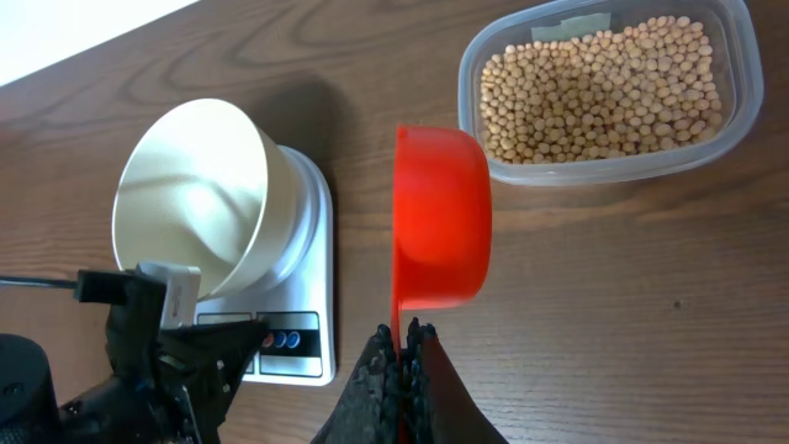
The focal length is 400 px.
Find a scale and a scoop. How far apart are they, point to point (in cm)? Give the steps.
Scale: at (289, 300), depth ≈ 35.2 cm
Scoop: at (441, 179), depth ≈ 9.6 cm
Gap across the image ≈ 13.0 cm
Depth gap = 35.2 - 9.6 = 25.6 cm
Distance = √(gap across the image² + depth gap²) = √(13.0² + 25.6²) = 28.7 cm
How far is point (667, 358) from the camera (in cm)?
25.7
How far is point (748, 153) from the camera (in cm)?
26.1
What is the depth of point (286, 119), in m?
0.421
